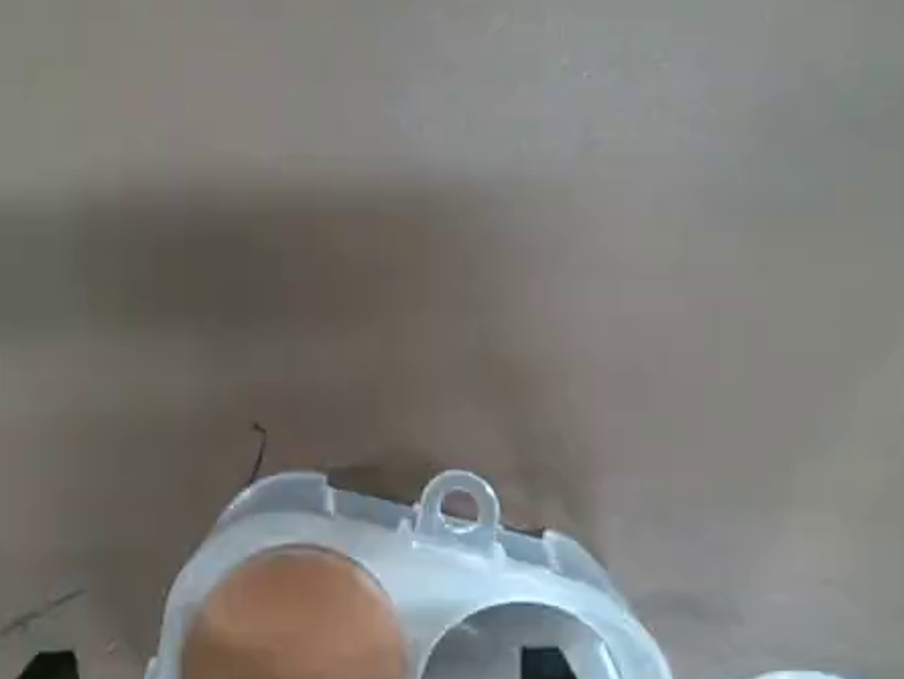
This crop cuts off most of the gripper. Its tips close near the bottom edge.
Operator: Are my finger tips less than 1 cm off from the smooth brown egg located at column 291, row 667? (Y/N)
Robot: N
